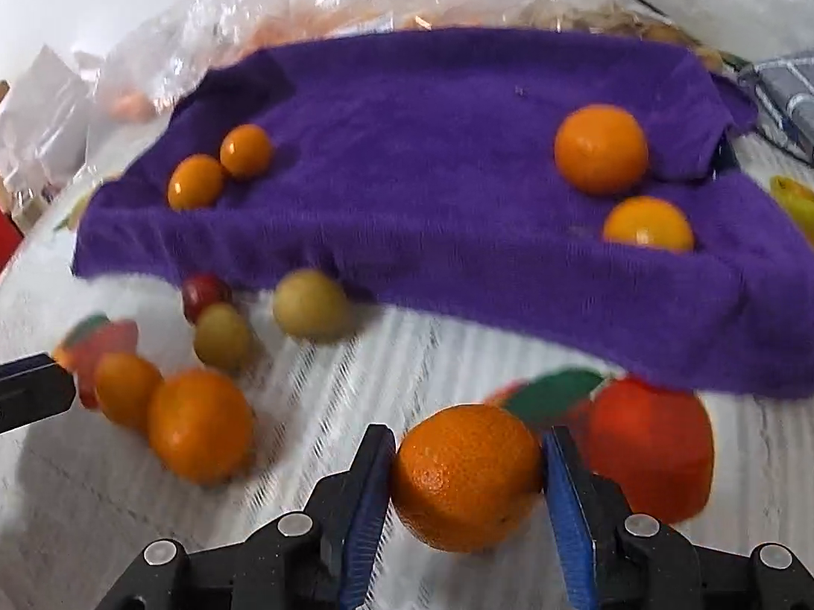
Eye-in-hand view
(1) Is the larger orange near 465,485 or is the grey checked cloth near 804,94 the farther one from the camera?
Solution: The grey checked cloth.
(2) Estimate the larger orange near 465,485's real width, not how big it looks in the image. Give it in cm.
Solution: 3.6 cm.
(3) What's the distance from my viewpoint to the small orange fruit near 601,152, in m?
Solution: 0.176 m.
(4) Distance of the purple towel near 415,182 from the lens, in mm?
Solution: 214 mm.
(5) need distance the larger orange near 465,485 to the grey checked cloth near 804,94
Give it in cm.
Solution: 29.1 cm.
